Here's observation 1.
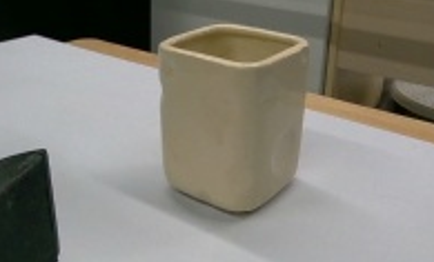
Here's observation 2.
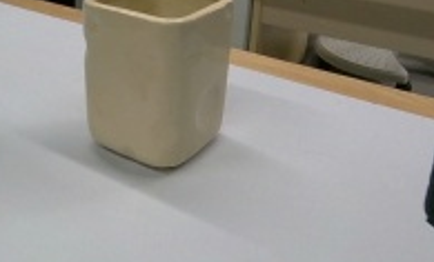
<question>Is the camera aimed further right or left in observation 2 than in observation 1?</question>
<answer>Right.</answer>
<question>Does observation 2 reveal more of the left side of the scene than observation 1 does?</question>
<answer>No.</answer>
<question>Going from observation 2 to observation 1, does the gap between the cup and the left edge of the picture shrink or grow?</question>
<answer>Grow.</answer>
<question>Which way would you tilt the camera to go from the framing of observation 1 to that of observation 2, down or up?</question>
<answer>Down.</answer>
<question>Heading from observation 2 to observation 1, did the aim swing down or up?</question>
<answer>Up.</answer>
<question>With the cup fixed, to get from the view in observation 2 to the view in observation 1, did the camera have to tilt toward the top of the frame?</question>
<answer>Yes.</answer>
